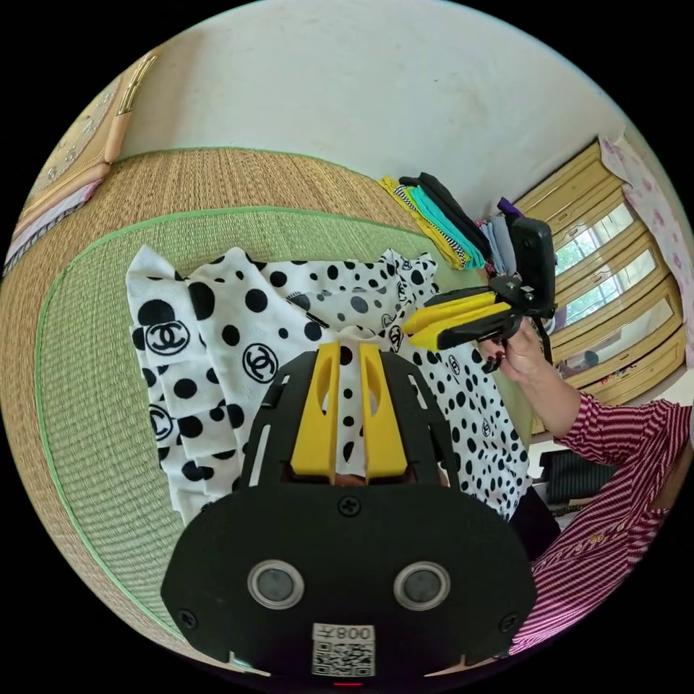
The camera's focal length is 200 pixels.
**Tell me: point (276, 424) or point (202, 326), which is nearer the camera?**
point (276, 424)

**Compare the depth of point (340, 199) and point (314, 200). Which is farther?**
point (340, 199)

**Say the depth of point (177, 287). Give it in m.**
0.14

**Report the point-to-point distance between point (332, 308) and point (340, 199). Give it in m.**
0.35

**Distance of point (377, 226) from camera < 0.2 m? Return a boolean.**
false

